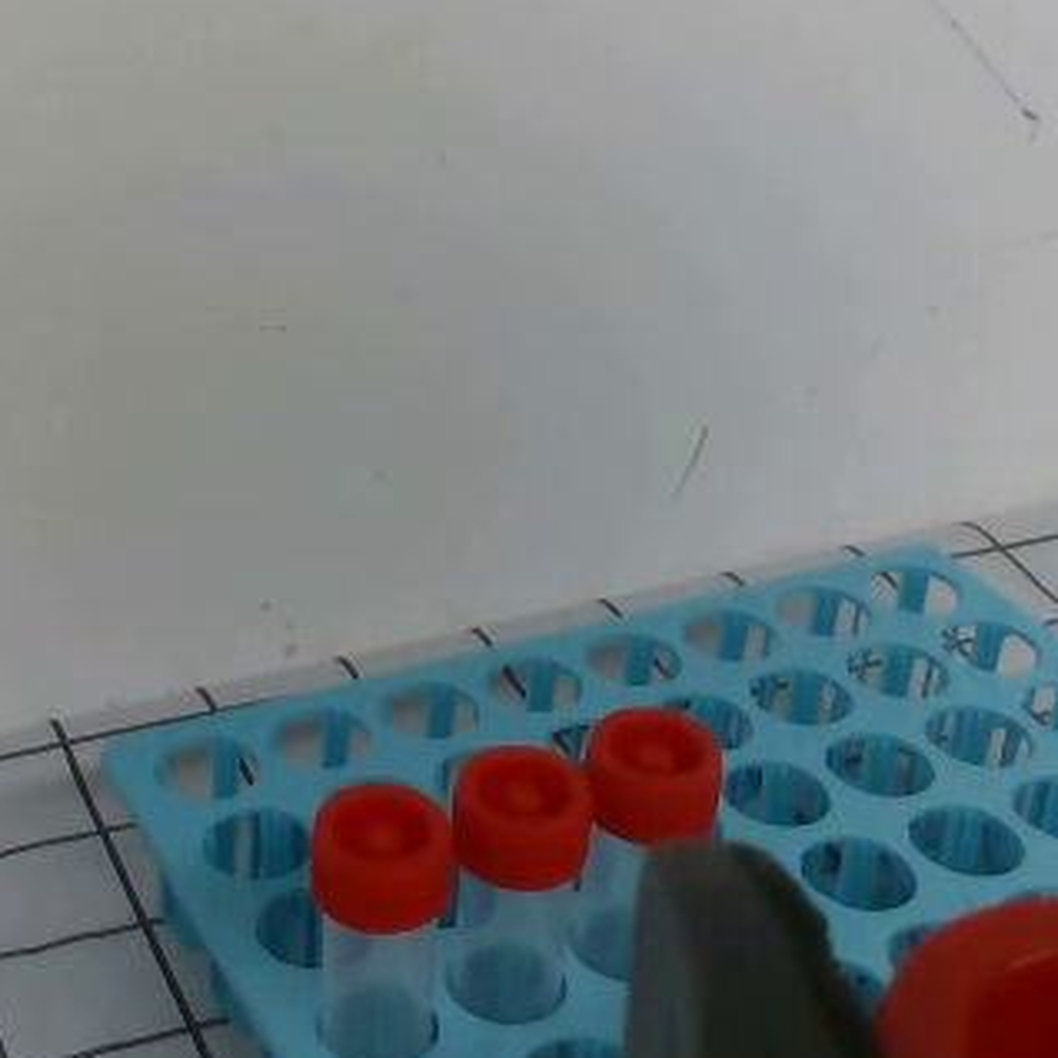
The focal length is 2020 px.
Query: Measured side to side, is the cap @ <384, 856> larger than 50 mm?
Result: no
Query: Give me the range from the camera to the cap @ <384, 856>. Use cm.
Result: 43.4 cm
